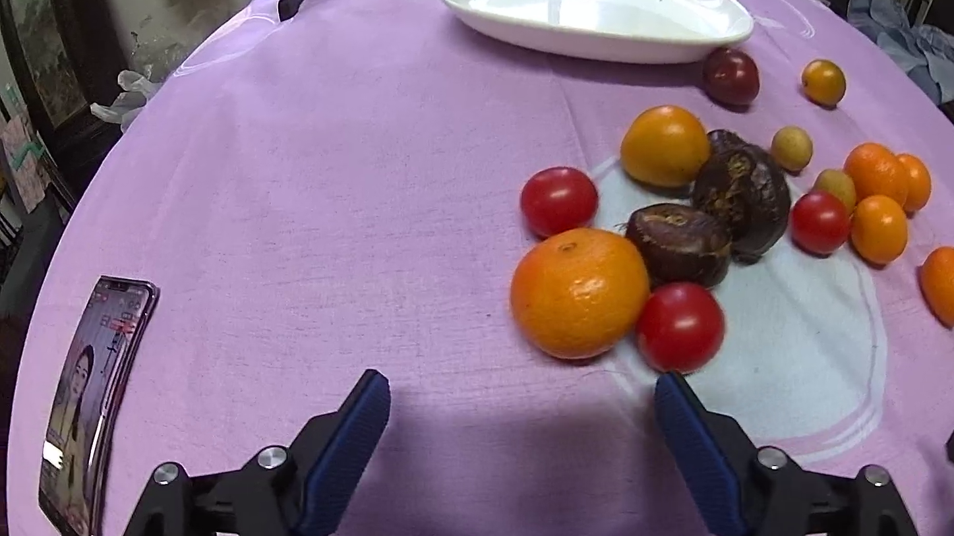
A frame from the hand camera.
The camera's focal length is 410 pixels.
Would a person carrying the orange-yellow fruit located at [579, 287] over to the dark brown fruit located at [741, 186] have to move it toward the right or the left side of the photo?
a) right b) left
a) right
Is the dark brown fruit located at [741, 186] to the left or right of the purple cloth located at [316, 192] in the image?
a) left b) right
b) right
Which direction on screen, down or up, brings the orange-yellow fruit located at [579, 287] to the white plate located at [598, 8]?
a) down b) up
b) up
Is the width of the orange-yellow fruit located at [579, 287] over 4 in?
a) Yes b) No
b) No
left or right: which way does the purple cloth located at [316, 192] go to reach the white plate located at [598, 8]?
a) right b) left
a) right
